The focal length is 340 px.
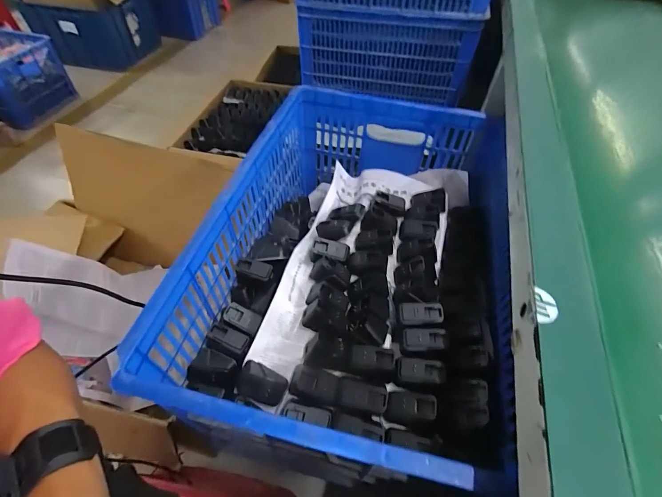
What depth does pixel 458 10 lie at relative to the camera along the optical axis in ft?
3.096

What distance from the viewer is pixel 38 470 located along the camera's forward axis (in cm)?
21.5

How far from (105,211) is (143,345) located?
0.746 meters

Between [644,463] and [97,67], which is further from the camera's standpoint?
[97,67]

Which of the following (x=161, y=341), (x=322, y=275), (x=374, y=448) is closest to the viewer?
(x=374, y=448)

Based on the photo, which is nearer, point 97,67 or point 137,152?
point 137,152

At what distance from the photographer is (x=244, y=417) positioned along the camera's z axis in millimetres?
341

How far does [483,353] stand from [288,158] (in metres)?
0.549

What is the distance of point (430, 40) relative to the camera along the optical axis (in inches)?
40.21

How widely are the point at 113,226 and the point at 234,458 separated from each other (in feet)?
2.274

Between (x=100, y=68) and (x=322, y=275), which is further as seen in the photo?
(x=100, y=68)

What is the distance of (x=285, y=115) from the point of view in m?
0.703

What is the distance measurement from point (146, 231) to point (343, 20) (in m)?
0.866

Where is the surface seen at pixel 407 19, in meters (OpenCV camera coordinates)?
(0.221, -0.664, 0.996)

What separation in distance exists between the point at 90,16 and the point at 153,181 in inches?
71.90

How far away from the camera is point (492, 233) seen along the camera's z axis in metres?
0.580

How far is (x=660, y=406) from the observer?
933mm

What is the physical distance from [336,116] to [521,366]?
62.9 centimetres

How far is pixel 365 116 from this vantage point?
0.763 meters

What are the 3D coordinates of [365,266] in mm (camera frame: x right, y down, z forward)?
(59, 30, 583)

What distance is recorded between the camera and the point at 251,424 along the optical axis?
338 millimetres

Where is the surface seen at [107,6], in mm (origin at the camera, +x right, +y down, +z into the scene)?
(-1236, -1341, 1899)

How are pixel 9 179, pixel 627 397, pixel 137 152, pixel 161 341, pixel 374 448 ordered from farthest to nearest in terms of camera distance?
pixel 9 179, pixel 627 397, pixel 137 152, pixel 161 341, pixel 374 448
